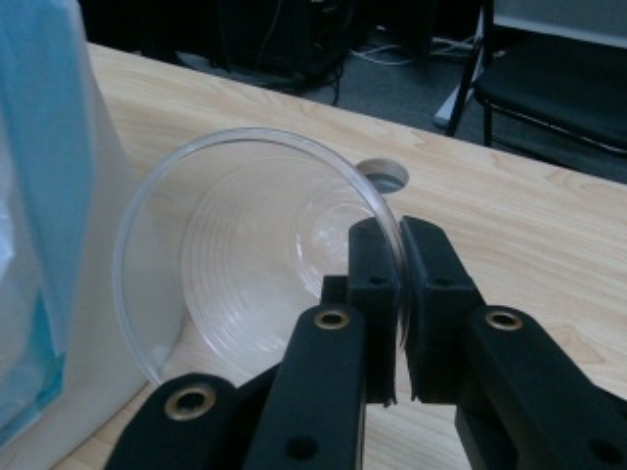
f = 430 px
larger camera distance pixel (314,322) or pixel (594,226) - Pixel (594,226).
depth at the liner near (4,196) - 11.5 cm.
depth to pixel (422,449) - 21.3 cm.
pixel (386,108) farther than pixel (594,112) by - 86.3 cm.
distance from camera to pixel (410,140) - 40.5 cm.
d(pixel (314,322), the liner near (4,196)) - 9.3 cm.
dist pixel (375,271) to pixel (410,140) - 34.6 cm.
